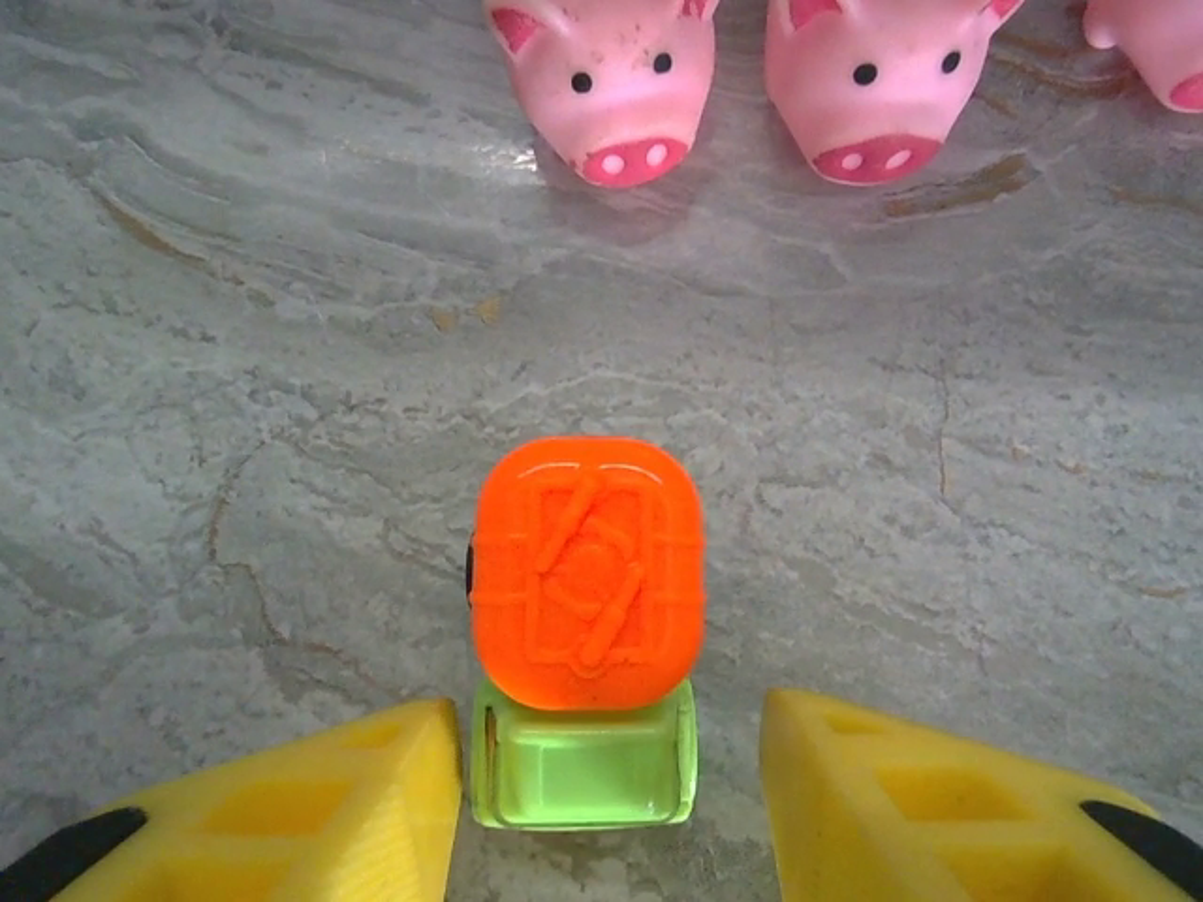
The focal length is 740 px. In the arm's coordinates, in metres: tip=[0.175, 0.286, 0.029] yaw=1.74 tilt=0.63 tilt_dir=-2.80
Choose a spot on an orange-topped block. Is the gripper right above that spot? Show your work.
Orange-topped block: pixel (587, 596)
Where the gripper would land: (612, 729)
Error right in the picture ≈ 0.000 m
Error up in the picture ≈ 0.017 m
Picture right, in the arm's axes = (cos(yaw), sin(yaw)) = (cos(1.74), sin(1.74)) = (-0.168, 0.986)
Picture up, in the arm's axes = (-sin(yaw), cos(yaw)) = (-0.986, -0.168)
Move = error right × picture right + error up × picture up = 0.000 × (-0.168, 0.986) + 0.017 × (-0.986, -0.168) = (-0.017, -0.003) m
Goal = tip + move = (0.175, 0.286) + (-0.017, -0.003) = (0.158, 0.283) m
Length of the move = √((-0.017)² + (-0.003)²) = 0.017 m
Lined up (within 0.02 m)? 0.017 < 0.02, so yes
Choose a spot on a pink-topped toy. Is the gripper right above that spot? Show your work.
Pink-topped toy: pixel (611, 76)
Where the gripper would land: (612, 729)
Error right in the picture ≈ 0.003 m
Error up in the picture ≈ 0.087 m
Picture right, in the arm's axes = (cos(yaw), sin(yaw)) = (cos(1.74), sin(1.74)) = (-0.168, 0.986)
Picture up, in the arm's axes = (-sin(yaw), cos(yaw)) = (-0.986, -0.168)
Move = error right × picture right + error up × picture up = 0.003 × (-0.168, 0.986) + 0.087 × (-0.986, -0.168) = (-0.086, -0.012) m
Goal = tip + move = (0.175, 0.286) + (-0.086, -0.012) = (0.089, 0.274) m
Length of the move = √((-0.086)² + (-0.012)²) = 0.087 m
Lined up (within 0.02 m)? 0.087 ≥ 0.02, so no
